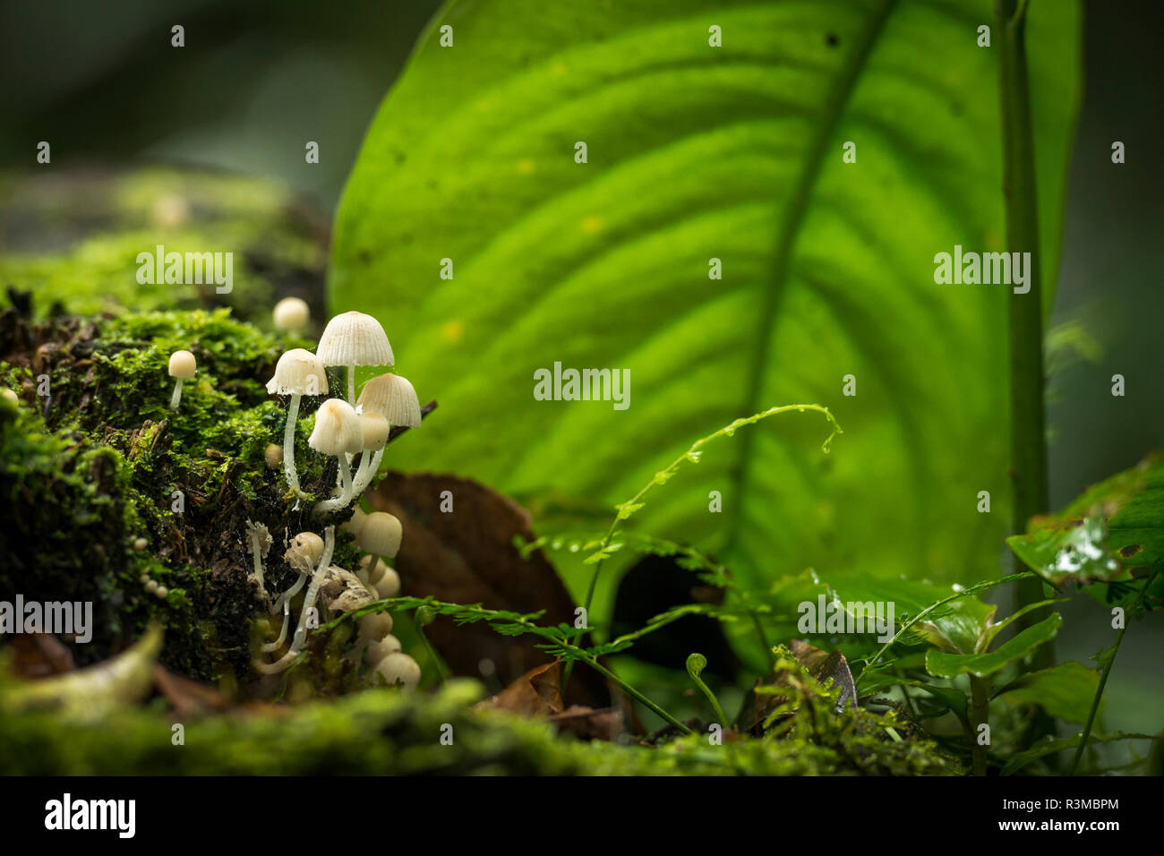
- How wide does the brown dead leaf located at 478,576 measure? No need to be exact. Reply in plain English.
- Just about 26 mm.
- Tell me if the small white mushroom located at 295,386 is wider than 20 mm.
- no
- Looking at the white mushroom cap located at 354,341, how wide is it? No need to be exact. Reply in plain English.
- I'd estimate 10 mm.
